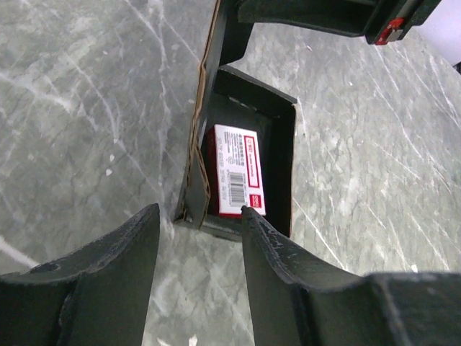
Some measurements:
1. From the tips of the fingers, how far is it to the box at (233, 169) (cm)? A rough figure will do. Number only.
9
